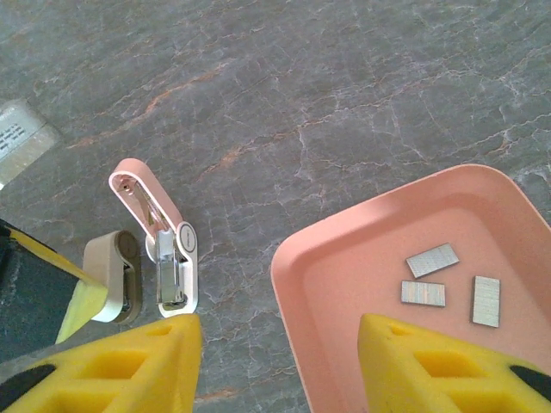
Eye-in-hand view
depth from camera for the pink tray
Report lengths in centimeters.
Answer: Approximately 20.8 centimeters
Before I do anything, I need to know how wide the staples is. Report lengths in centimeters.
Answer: Approximately 1.2 centimeters
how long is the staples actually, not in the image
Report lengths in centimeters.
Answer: Approximately 2.6 centimeters
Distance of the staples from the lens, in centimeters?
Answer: Approximately 19.4 centimeters
